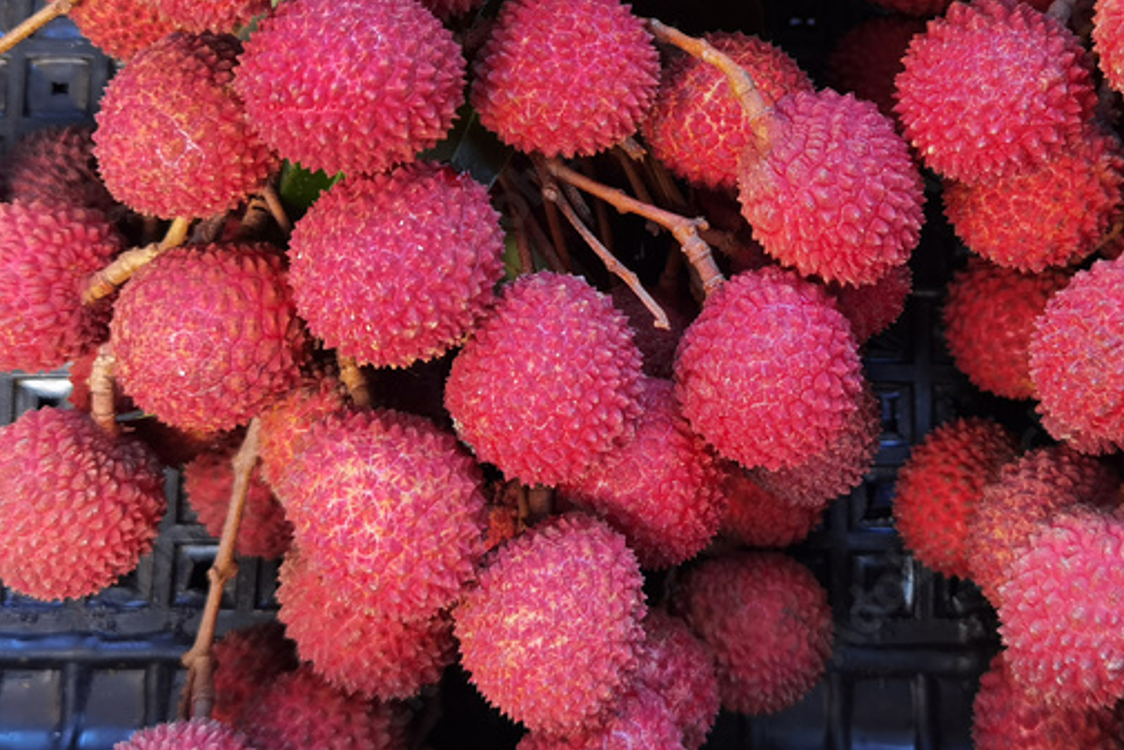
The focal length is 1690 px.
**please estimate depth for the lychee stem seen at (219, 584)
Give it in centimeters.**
roughly 27.7 centimeters

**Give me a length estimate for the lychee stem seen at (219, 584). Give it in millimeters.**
roughly 50 millimeters

